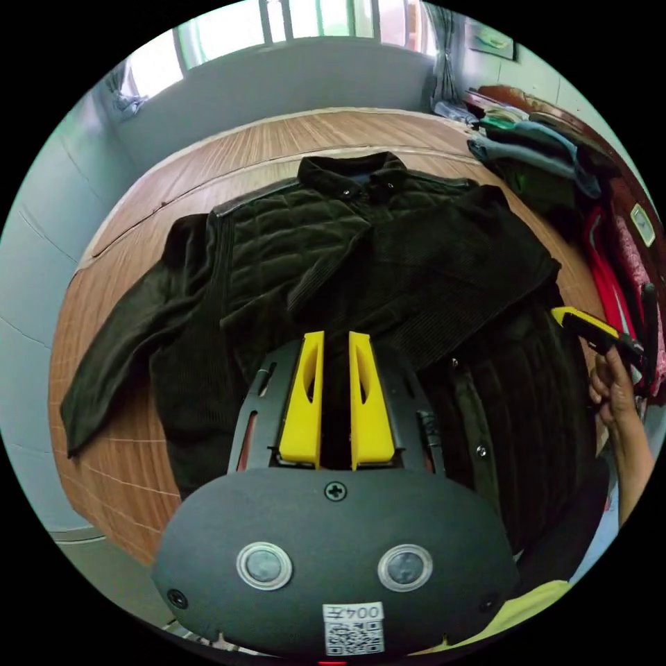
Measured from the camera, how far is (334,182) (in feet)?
0.872

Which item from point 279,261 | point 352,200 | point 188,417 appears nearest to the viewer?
point 188,417

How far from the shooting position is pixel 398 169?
0.267 meters

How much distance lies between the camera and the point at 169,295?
223mm

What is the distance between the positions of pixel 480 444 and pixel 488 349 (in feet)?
0.346

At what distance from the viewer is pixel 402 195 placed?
270 millimetres

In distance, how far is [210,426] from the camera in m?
0.162

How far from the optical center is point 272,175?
0.319 m

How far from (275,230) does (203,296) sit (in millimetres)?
133

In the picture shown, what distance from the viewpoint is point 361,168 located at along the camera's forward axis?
0.295 m

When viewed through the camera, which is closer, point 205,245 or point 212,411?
point 212,411

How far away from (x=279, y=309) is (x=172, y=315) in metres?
0.156

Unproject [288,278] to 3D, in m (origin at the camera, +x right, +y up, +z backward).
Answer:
(-0.053, 0.070, -0.217)

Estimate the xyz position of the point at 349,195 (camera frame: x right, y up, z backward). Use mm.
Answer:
(25, 228, -262)

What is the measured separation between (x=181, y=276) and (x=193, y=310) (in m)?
0.086

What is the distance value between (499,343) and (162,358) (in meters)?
0.399

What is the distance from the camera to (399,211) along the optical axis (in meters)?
0.260

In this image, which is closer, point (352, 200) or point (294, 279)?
point (294, 279)

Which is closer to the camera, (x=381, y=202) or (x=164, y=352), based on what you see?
(x=164, y=352)

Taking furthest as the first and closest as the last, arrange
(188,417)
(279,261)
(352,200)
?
(352,200) → (279,261) → (188,417)

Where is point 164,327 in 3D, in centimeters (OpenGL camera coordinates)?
(-22.4, 1.5, -19.9)

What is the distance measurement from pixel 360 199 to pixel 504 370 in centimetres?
31.7

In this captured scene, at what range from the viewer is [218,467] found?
148 mm
